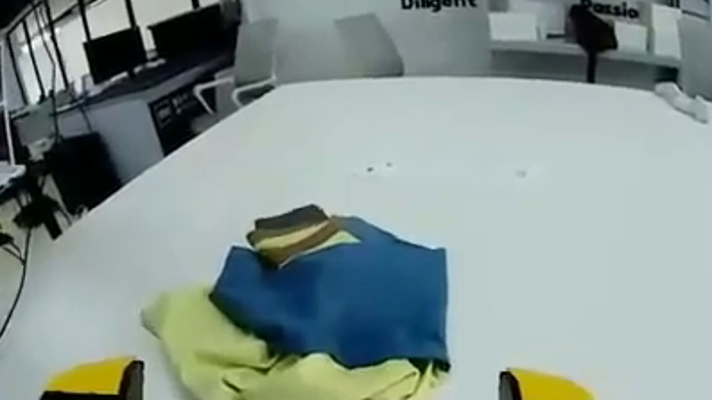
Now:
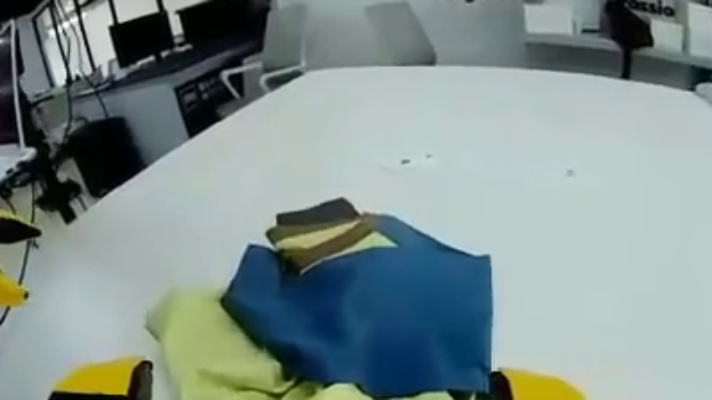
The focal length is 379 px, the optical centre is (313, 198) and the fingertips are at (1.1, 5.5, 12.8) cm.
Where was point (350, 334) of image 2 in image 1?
[323, 314]
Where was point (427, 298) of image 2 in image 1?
[389, 284]
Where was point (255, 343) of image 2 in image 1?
[242, 328]
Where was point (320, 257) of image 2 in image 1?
[294, 253]
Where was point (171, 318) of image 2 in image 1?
[166, 314]
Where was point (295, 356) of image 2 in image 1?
[277, 334]
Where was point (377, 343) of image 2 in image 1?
[347, 321]
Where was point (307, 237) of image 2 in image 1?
[282, 238]
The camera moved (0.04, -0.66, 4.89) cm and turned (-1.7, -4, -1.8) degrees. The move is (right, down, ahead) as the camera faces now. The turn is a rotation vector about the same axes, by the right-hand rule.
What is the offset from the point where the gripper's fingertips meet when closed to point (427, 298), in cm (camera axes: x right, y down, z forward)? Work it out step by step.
Same point in image 1: (389, 284)
Lens distortion: too large to triangulate
Estimated depth: about 26.4 cm
Right of the camera: about 8.4 cm
Down from the camera: about 7.4 cm
From the fingertips = (right, down, depth) - fingertips = (8.4, 7.4, 26.4) - (1.1, 5.5, 12.8) = (7.3, 1.9, 13.6) cm
Would the fingertips close on that exact spot? no
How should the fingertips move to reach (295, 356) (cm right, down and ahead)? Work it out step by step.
Same point in image 1: (277, 334)
Lens distortion: small
Corrected for the turn = (277, 334) rotated by (1.7, 4, 1.8) degrees = (300, 320)
Disparity in y = 320 - 356 = -36 px
Pixels from centre = 320 - 198 = 122 px
Depth = (focal length * move down - pixels from centre * move ahead) / disparity = (379 * (-0.66) - 122 * 4.89) / (-36) = (-250.14 - 596.58) / (-36) = -846.72 / (-36) = 23.5 cm
Right of the camera: about -1.2 cm
Down from the camera: about 10.4 cm
From the fingertips = (right, down, depth) - fingertips = (-1.2, 10.4, 23.5) - (1.1, 5.5, 12.8) = (-2.3, 4.9, 10.7) cm
Would the fingertips close on that exact spot? no
